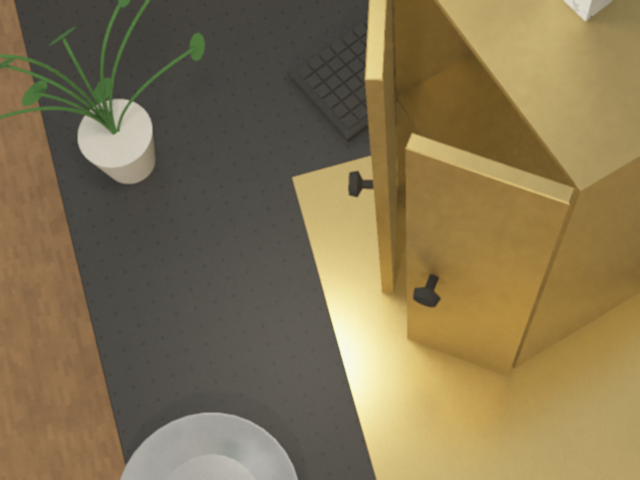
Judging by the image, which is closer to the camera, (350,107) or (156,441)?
(156,441)

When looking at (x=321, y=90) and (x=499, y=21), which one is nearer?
(x=499, y=21)

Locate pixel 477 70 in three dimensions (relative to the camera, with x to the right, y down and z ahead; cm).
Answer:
(16.4, -17.6, 116.1)

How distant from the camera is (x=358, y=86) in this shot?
1.462 m

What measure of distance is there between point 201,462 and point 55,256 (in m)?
1.048

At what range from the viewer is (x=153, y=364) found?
4.496ft

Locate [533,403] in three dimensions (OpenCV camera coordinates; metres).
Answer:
(0.252, 0.193, 1.317)

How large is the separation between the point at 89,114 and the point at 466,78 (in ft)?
1.502

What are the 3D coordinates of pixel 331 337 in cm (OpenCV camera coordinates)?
(1.4, 11.9, 136.5)

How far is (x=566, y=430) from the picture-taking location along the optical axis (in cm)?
130.3

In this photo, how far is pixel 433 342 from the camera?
1.318 metres

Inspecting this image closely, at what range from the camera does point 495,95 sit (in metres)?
1.149

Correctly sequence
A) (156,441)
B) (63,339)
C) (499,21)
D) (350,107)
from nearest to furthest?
1. (499,21)
2. (156,441)
3. (350,107)
4. (63,339)

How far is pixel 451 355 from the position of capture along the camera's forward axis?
1.340 m

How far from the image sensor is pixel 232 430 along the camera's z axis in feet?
4.329

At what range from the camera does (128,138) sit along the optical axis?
1385 mm

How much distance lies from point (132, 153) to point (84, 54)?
23.0 cm

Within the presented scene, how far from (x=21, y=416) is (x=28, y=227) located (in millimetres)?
392

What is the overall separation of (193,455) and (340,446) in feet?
0.573

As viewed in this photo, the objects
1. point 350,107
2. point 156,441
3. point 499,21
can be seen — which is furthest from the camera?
point 350,107

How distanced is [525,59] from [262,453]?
2.095ft

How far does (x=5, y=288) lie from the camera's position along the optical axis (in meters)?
2.247
